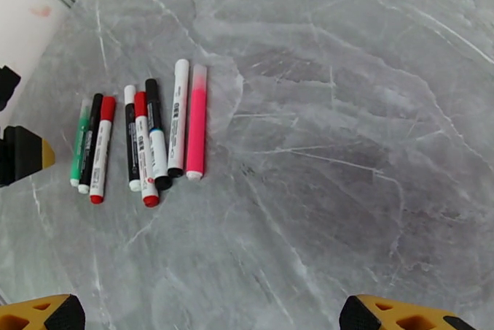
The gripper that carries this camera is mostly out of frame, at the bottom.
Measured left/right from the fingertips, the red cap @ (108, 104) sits 0.137 metres to the left.
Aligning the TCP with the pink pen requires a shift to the left.
